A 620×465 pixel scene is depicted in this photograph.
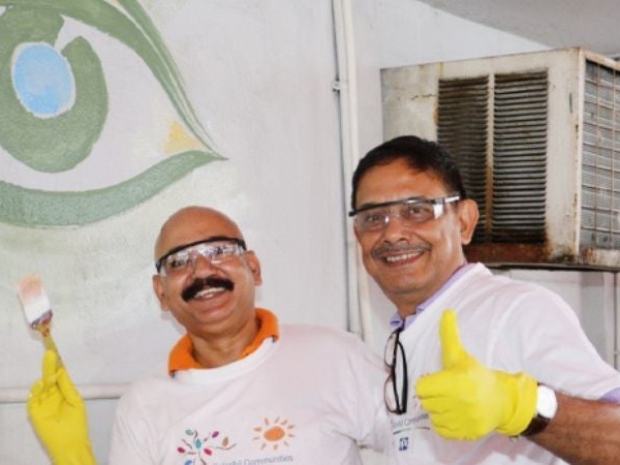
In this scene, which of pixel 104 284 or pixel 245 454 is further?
pixel 104 284

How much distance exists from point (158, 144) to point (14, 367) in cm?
60

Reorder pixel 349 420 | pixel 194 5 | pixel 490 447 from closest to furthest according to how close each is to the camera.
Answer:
1. pixel 490 447
2. pixel 349 420
3. pixel 194 5

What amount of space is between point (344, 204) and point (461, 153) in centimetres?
36

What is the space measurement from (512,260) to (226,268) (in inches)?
40.7

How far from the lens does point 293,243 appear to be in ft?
8.65

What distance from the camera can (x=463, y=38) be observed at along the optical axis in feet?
11.3

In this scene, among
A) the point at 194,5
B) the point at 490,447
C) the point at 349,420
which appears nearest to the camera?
the point at 490,447

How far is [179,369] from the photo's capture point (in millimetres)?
2014

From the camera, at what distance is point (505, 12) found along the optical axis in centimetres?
347

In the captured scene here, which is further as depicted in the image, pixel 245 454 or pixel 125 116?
pixel 125 116

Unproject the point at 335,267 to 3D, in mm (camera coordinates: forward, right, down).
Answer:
(2752, 68, 93)

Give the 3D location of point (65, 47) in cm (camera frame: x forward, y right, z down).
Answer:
(218, -52, -40)

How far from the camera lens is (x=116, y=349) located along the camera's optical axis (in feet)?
7.34

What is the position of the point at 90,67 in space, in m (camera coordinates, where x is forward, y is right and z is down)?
(2.22, -0.48, -0.36)

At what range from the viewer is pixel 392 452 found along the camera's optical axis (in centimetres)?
180

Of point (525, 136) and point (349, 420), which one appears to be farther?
point (525, 136)

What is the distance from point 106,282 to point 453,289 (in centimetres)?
84

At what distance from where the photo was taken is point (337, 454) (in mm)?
1949

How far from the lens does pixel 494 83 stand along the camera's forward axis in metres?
2.81

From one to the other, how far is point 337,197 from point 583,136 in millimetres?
689

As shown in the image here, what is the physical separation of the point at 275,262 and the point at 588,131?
953mm

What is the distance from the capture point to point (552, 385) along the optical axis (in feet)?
4.76
